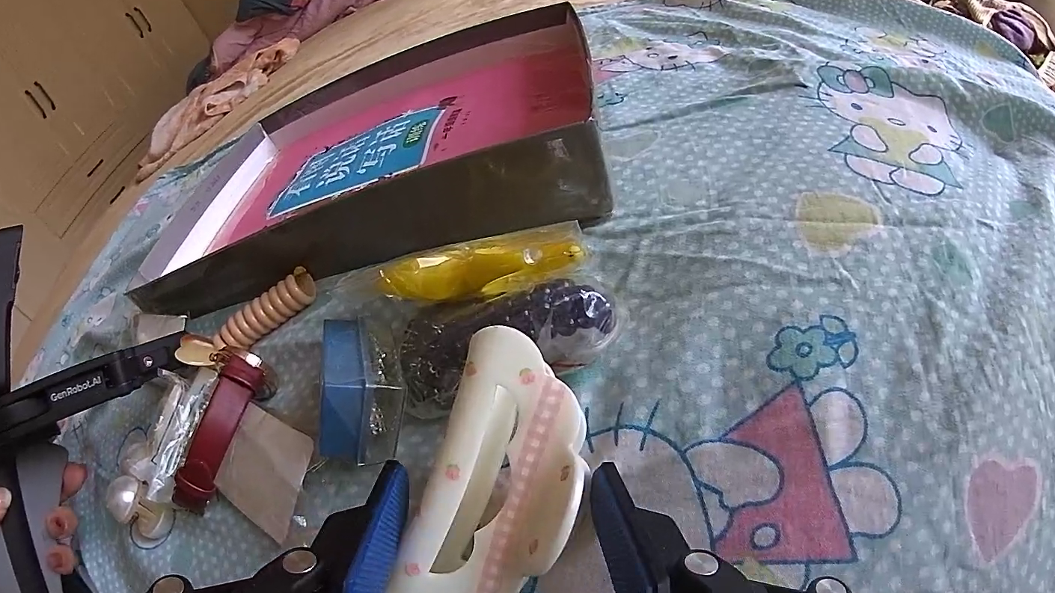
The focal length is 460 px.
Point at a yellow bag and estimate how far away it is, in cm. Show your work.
Pixel: (482, 273)
Opposite edges: (381, 291), (584, 248)
Size in the image = √((584 − 381)² + (291 − 248)²) = 208 px
Actual size ≈ 6.5 cm
Distance = focal length × actual size ÷ size in the image = 460 × 6.5 ÷ 208 = 14.4 cm
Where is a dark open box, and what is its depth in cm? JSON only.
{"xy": [384, 229], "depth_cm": 17.8}
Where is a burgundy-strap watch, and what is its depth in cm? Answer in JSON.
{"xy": [226, 422], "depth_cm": 15.5}
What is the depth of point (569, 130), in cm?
13.7
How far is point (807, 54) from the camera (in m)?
0.194
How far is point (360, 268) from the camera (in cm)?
19.9
